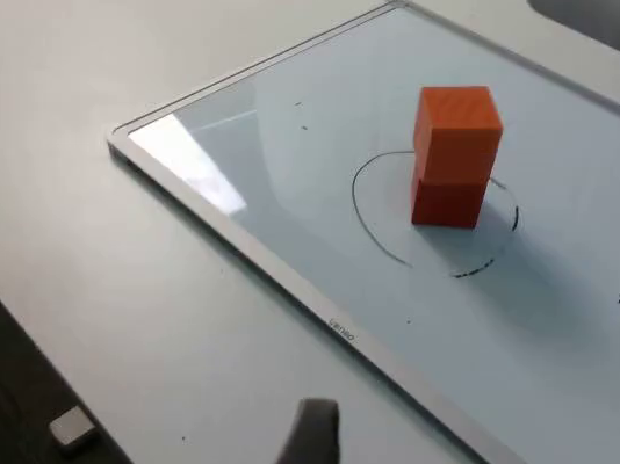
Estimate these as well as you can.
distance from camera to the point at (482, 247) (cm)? 53.6 cm
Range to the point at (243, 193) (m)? 0.574 m
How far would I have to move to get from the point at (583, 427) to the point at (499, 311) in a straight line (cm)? 9.6 cm
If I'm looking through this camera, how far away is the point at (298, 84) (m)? 0.690 m
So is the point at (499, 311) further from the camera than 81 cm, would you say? No
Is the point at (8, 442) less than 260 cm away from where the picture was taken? Yes
